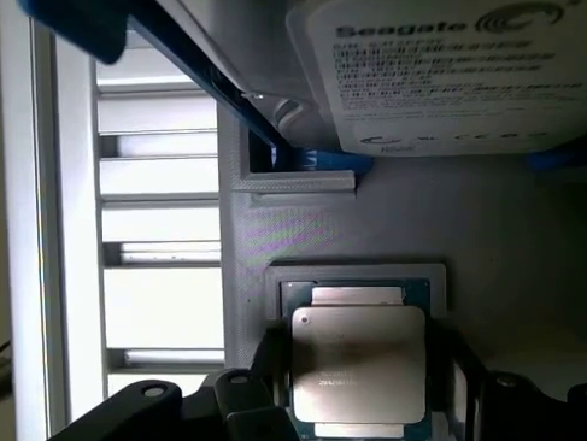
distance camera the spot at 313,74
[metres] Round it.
I'd say 0.06 metres.
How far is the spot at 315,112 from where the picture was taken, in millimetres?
Depth: 85 millimetres.
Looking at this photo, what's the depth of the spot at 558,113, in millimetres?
Close to 84 millimetres.
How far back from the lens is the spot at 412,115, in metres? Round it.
0.08 metres, roughly.
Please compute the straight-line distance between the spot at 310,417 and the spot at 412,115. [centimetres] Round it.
About 10 centimetres, straight-line.
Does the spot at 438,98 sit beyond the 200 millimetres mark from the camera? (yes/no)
No
